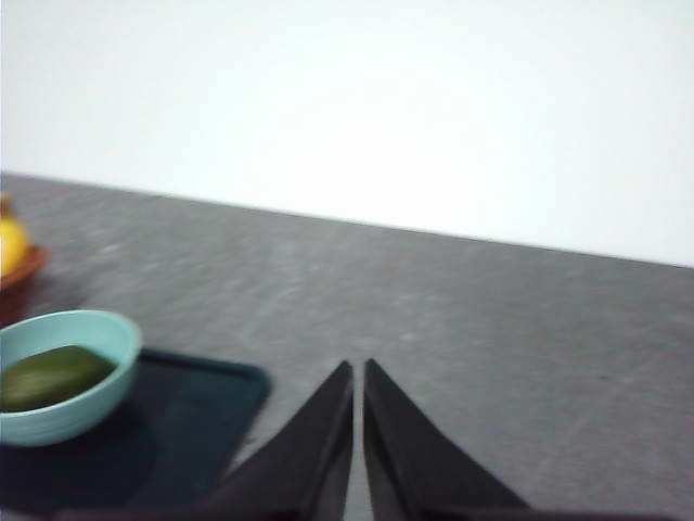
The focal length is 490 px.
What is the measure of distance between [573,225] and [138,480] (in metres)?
0.606

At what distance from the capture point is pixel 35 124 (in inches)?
32.22

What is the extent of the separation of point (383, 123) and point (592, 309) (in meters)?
0.362

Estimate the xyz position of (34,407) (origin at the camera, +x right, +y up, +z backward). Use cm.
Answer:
(-22.2, -10.3, -33.9)

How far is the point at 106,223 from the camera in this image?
2.332ft

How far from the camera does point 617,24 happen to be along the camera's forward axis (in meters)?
0.572

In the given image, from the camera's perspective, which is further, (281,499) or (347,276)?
(347,276)

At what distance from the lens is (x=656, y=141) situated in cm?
61.7

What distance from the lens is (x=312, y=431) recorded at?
0.086 metres

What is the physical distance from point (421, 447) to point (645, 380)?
0.466 metres

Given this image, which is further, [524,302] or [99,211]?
[99,211]

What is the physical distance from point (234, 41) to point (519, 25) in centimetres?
37.8

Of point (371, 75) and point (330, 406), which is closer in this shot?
point (330, 406)

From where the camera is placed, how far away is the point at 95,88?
0.764 m

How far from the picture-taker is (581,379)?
45.6 cm

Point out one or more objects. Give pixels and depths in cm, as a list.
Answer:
- avocado [52,376]: 34.9 cm
- teal bowl [106,401]: 34.2 cm
- tray [205,418]: 38.5 cm

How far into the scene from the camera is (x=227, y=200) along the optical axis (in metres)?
0.796

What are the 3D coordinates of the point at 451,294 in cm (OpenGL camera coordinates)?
(11.4, -4.2, -57.9)
